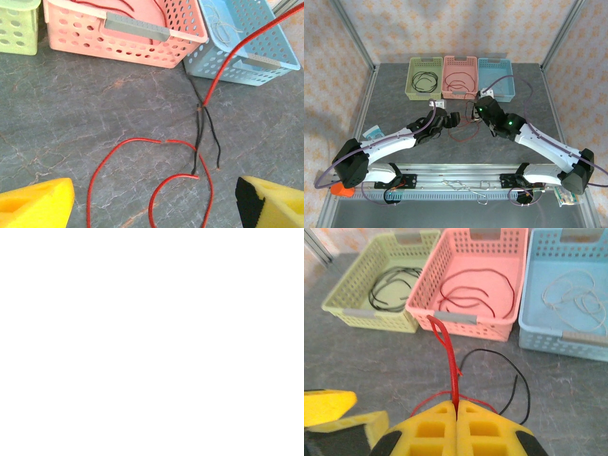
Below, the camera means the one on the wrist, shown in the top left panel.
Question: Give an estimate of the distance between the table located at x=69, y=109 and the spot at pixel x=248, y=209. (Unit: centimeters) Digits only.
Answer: 21.4

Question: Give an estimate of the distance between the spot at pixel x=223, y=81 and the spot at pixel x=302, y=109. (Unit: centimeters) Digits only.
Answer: 24.1

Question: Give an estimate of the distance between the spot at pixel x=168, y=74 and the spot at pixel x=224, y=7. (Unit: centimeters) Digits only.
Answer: 32.0

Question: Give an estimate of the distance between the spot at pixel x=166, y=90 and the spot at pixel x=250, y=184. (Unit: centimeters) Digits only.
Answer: 24.2

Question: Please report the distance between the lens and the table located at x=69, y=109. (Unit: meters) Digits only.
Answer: 0.236

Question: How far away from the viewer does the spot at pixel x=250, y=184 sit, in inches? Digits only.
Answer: 3.2

